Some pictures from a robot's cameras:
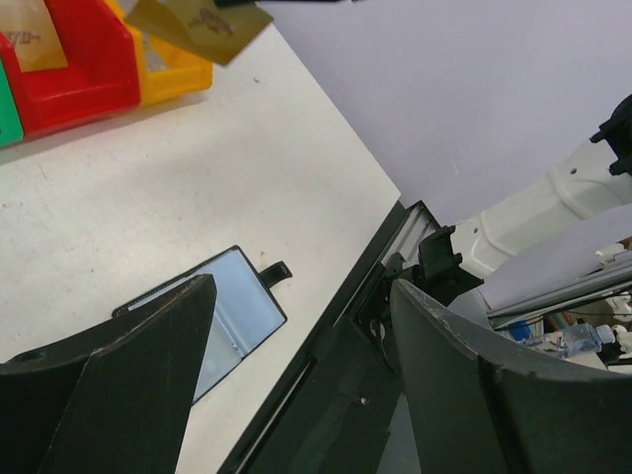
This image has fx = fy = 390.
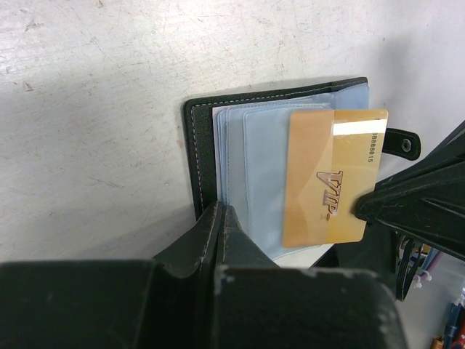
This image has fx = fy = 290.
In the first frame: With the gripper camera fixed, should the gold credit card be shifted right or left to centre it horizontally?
right
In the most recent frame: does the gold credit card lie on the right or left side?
right
